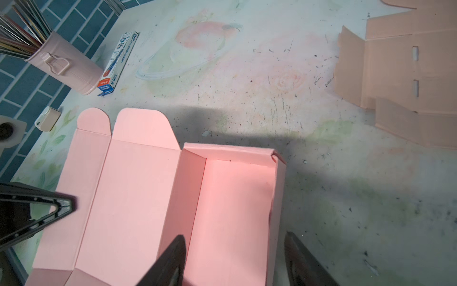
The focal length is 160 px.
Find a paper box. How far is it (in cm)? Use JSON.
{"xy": [399, 67], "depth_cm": 18.4}
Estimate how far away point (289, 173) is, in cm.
18.6
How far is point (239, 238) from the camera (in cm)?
15.4
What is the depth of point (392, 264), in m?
0.132
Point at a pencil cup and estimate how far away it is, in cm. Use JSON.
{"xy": [57, 58], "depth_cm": 37.8}
